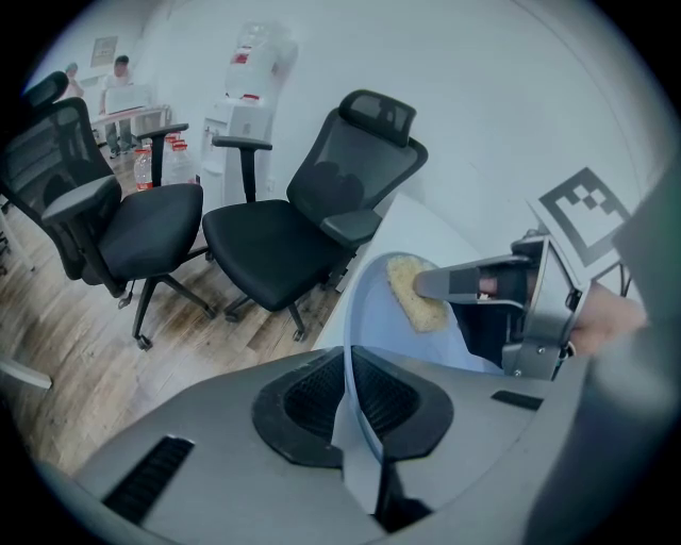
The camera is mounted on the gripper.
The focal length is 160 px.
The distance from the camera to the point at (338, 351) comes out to 10.2 cm.
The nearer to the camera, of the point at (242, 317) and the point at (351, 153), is the point at (351, 153).
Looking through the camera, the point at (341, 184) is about 66.6 cm away.
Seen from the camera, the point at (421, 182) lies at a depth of 69.9 cm.
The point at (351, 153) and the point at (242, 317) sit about 99.4 cm from each other.
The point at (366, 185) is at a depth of 63.3 cm.
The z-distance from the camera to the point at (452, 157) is 57.7 cm.
